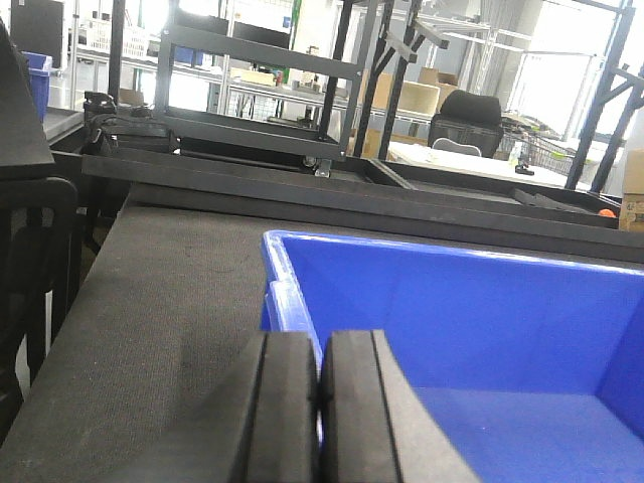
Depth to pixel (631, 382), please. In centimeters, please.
Roughly 58cm

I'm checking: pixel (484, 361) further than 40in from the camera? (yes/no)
No

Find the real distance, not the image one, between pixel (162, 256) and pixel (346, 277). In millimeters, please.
Roughly 388mm

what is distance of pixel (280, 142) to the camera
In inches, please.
Roughly 70in

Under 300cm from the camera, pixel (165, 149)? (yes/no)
Yes

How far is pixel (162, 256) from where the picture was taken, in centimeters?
Roughly 79cm

